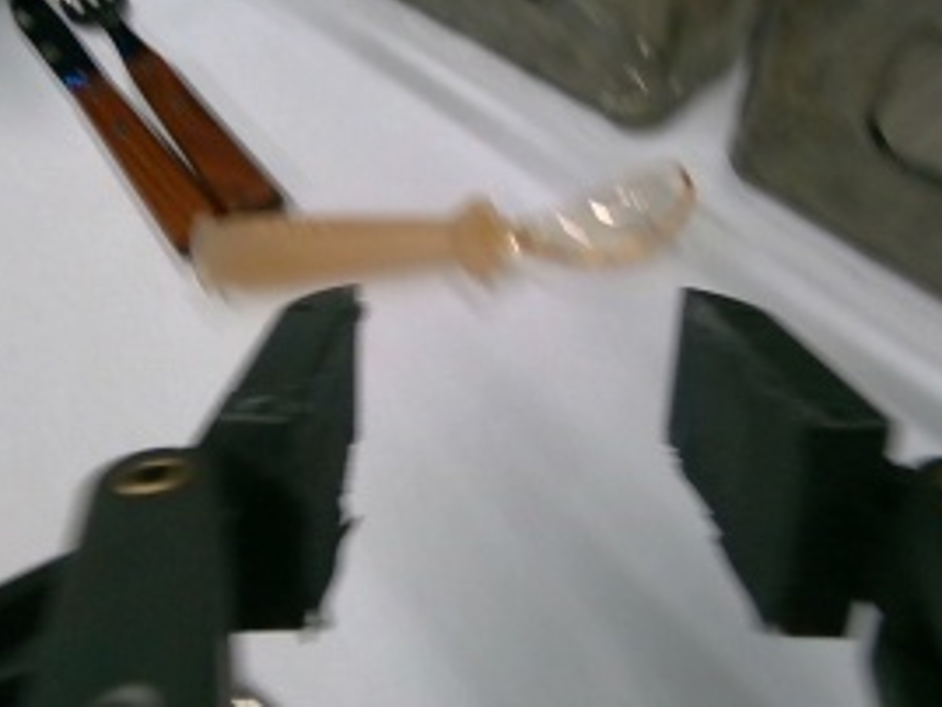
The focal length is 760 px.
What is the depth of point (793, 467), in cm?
7.0
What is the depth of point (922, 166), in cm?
15.4
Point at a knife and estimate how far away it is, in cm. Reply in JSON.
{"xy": [176, 201], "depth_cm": 22.0}
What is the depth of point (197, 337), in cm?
20.2
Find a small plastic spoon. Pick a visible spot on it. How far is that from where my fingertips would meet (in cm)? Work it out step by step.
Where the fingertips would meet: at (500, 346), depth ≈ 11.2 cm
Small plastic spoon: at (257, 250), depth ≈ 19.8 cm
Forward = object depth - fingertip depth = 19.8 - 11.2 = 8.6 cm
Right of the fingertips ≈ -5.6 cm
Down from the fingertips ≈ -1.9 cm
Distance = sqrt(forward^2 + right^2 + down^2) = sqrt(8.6^2 + (-5.6)^2 + (-1.9)^2) = 10.4 cm
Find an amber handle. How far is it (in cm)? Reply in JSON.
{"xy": [222, 162], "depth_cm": 22.5}
